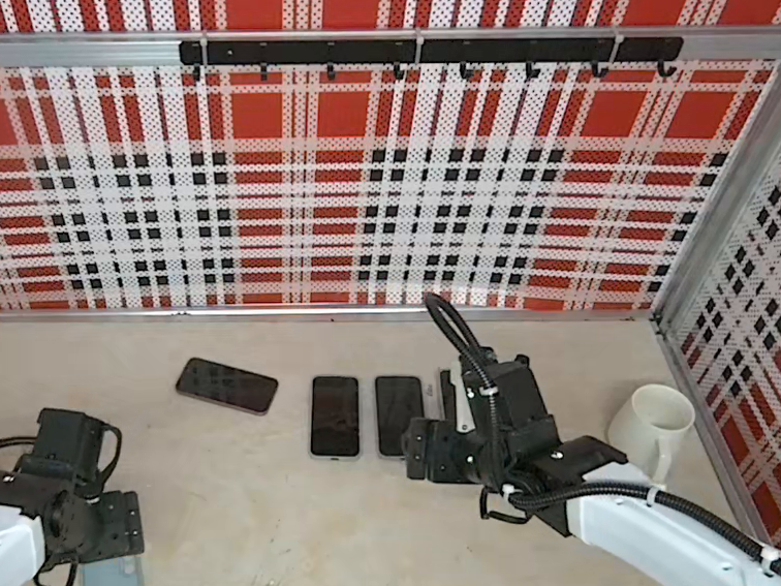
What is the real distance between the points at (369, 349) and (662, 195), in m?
0.486
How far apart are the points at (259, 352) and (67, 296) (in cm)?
34.8
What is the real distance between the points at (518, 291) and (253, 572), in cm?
66.2
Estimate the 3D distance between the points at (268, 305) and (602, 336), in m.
0.552
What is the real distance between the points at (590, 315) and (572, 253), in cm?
12.6
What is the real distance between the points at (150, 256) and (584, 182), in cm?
66.4
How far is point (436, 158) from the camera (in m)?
1.073
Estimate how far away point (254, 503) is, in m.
1.027
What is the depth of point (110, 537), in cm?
78.4
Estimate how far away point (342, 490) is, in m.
1.031
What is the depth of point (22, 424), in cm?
111.1
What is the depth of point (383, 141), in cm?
104.7
